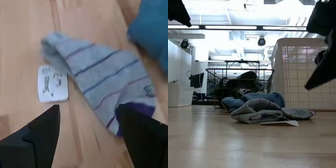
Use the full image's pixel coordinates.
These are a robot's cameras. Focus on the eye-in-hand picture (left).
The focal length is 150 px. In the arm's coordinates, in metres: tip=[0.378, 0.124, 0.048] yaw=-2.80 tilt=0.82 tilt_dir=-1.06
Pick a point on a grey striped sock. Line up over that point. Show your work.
Grey striped sock: pixel (106, 81)
Where the gripper would land: (97, 124)
Offset right in the picture ≈ 0.013 m
Offset up in the picture ≈ 0.041 m
Picture right, in the arm's axes = (cos(yaw), sin(yaw)) = (cos(-2.80), sin(-2.80)) = (-0.942, -0.335)
Picture up, in the arm's axes = (-sin(yaw), cos(yaw)) = (0.335, -0.942)
Move = offset right × picture right + offset up × picture up = 0.013 × (-0.942, -0.335) + 0.041 × (0.335, -0.942) = (0.001, -0.043) m
Target = tip + move = (0.378, 0.124) + (0.001, -0.043) = (0.379, 0.081) m
Length of the move = √(0.001² + (-0.043)²) = 0.043 m
Lined up already (within 0.02 m)? 0.043 ≥ 0.02, so no
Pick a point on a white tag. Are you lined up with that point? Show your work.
White tag: pixel (52, 84)
Where the gripper would land: (97, 124)
Offset right in the picture ≈ -0.050 m
Offset up in the picture ≈ 0.048 m
Picture right, in the arm's axes = (cos(yaw), sin(yaw)) = (cos(-2.80), sin(-2.80)) = (-0.942, -0.335)
Picture up, in the arm's axes = (-sin(yaw), cos(yaw)) = (0.335, -0.942)
Move = offset right × picture right + offset up × picture up = -0.050 × (-0.942, -0.335) + 0.048 × (0.335, -0.942) = (0.063, -0.028) m
Target = tip + move = (0.378, 0.124) + (0.063, -0.028) = (0.441, 0.096) m
Length of the move = √(0.063² + (-0.028)²) = 0.069 m
Lined up (within 0.02 m)? 0.069 ≥ 0.02, so no
